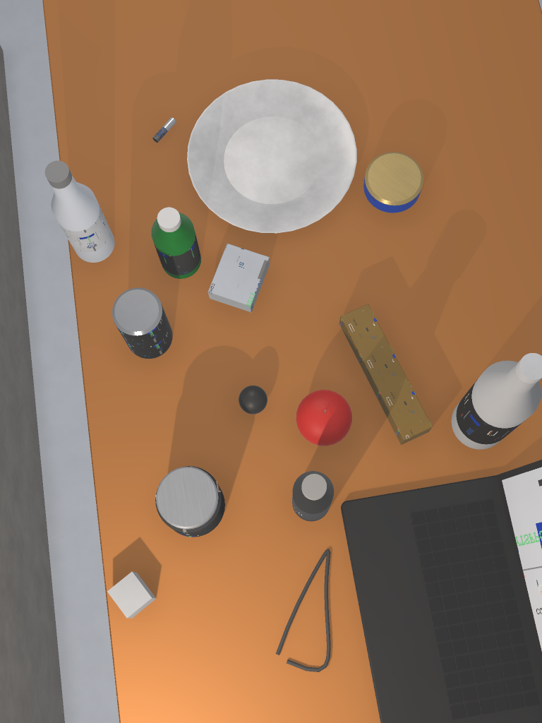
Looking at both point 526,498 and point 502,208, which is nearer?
point 526,498

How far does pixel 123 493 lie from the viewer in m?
1.281

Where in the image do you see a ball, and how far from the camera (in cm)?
(253, 399), 127.1 cm

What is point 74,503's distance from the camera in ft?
7.020

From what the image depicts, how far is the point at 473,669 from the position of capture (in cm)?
120.1

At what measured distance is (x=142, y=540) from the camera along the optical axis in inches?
49.74

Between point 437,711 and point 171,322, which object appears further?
point 171,322

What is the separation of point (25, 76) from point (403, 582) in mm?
1783

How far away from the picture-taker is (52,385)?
2.214 meters

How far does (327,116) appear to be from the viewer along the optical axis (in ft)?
4.626

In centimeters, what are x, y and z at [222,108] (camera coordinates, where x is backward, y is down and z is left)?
(-141.5, -38.3, 7.3)

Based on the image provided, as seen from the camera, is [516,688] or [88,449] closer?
[516,688]

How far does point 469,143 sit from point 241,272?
406 millimetres

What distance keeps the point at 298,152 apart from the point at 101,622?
3.890 feet

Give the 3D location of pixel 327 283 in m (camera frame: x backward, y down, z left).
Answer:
(-1.355, -0.113, -0.081)

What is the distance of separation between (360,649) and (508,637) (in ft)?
0.630

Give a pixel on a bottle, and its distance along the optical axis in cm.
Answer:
(79,214), 122.6 cm

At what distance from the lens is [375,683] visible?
119.9 cm

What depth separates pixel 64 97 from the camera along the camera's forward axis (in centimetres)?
144.3
